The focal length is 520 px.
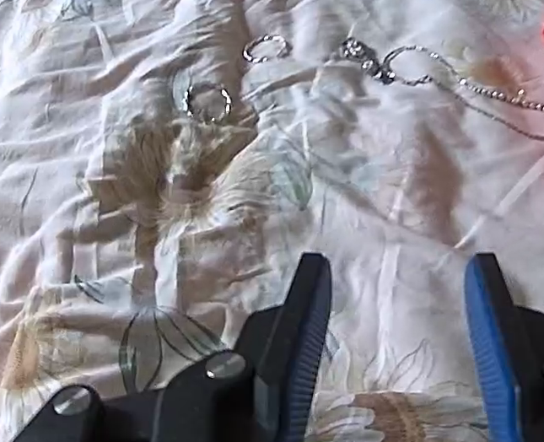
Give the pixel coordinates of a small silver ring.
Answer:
(209, 101)

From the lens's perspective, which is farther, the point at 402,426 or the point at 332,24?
the point at 332,24

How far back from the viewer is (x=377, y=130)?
1.239ft

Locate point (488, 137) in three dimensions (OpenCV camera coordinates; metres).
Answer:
(0.162, -0.061, 0.361)

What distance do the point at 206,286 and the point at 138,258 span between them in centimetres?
4.8

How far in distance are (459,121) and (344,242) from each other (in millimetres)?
138

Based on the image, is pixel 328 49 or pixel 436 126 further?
pixel 328 49

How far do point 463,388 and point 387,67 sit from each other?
11.12 inches

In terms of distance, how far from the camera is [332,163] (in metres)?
0.368

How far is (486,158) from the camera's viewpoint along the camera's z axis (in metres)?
0.352

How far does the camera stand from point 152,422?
8.1cm

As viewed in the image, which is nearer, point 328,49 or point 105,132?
point 105,132

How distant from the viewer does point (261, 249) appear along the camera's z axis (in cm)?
33.5

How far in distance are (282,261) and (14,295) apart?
0.618 ft

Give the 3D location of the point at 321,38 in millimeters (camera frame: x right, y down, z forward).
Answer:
(42, -165, 449)

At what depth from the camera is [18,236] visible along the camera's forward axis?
13.84 inches

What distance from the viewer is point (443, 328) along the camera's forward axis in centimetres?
27.5

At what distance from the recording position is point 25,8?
551mm

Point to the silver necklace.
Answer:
(455,90)
